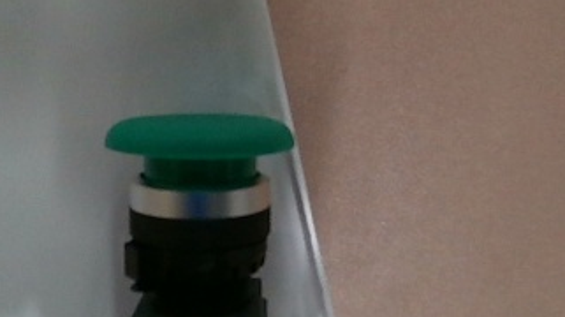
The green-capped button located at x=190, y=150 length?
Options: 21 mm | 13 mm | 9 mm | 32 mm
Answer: 32 mm
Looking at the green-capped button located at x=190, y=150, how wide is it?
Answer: 15 mm
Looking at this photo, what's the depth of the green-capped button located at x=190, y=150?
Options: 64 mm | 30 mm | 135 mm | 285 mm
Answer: 135 mm
